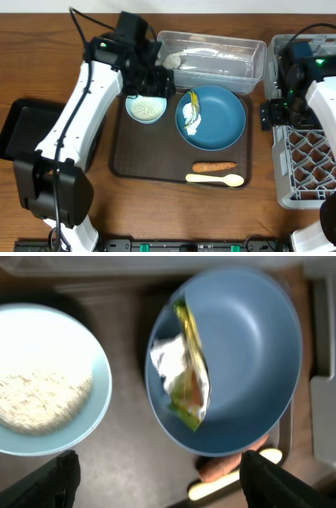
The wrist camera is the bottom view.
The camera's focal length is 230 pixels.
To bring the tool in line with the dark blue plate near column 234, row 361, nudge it right.
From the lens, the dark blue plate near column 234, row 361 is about 0.30 m away.
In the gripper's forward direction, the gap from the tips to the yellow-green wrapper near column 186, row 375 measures 0.15 m.
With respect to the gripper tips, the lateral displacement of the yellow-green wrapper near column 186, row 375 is 0.03 m right.
